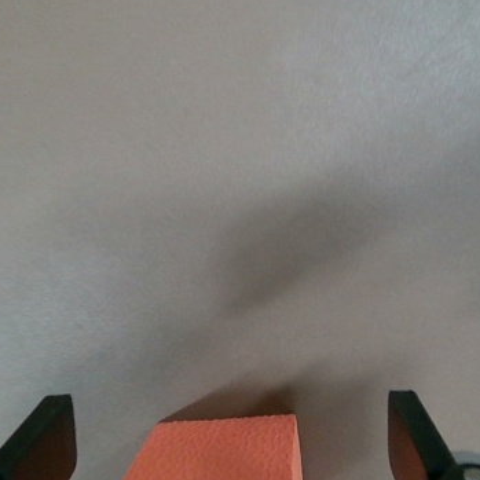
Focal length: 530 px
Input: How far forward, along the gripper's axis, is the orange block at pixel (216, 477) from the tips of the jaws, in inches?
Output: 0.5 inches
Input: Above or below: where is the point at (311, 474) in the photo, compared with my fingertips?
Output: below
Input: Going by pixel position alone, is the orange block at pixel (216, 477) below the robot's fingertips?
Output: yes
